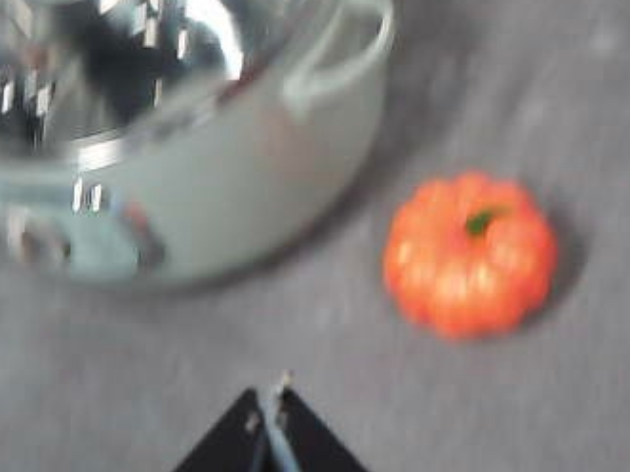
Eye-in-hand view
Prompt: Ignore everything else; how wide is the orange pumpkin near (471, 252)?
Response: 7.8 cm

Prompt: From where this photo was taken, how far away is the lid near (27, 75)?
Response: 53.0 cm

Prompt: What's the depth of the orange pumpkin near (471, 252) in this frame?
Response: 40.2 cm

